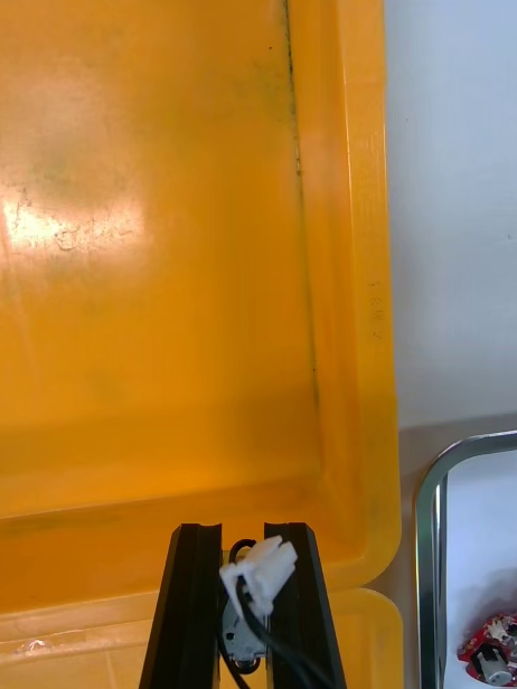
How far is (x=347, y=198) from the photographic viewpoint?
0.165 m

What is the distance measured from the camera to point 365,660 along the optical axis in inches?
8.94

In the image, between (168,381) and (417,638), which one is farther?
(417,638)

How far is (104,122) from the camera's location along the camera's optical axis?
0.678 feet

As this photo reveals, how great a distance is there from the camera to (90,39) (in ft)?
0.646

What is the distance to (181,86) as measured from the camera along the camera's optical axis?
8.11 inches

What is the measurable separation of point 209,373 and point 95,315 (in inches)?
2.68

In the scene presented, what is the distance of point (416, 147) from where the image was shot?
0.225 metres

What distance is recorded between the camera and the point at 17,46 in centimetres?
19.5

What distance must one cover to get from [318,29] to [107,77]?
101 millimetres

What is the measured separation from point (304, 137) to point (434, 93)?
7.2cm

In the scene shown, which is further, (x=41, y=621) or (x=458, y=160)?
(x=458, y=160)

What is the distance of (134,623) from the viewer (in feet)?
0.669

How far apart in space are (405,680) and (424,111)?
365mm

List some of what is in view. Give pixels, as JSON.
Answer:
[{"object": "white plug", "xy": [265, 566]}]

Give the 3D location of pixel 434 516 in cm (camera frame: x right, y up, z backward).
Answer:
(10.9, -10.6, -27.5)

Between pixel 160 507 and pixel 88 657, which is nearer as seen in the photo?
pixel 160 507

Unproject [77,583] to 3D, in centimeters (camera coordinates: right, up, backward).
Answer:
(-8.6, -11.4, -20.8)
